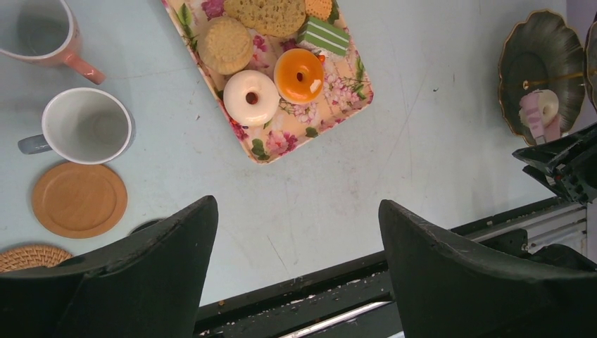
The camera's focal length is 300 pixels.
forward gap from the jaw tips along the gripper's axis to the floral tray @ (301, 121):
10 inches.
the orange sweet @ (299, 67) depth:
15 inches.
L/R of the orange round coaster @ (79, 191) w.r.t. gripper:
Left.
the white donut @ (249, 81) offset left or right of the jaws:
Left: 2 inches.
